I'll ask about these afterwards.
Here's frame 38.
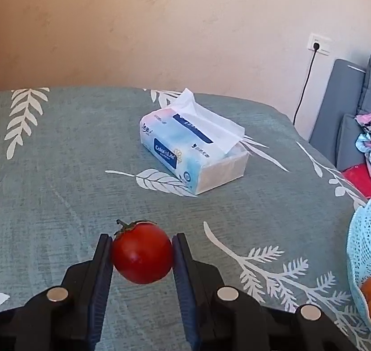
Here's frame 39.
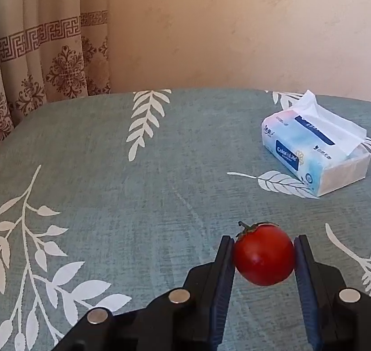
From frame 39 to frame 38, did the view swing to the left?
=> no
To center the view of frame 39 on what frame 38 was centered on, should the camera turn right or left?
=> right
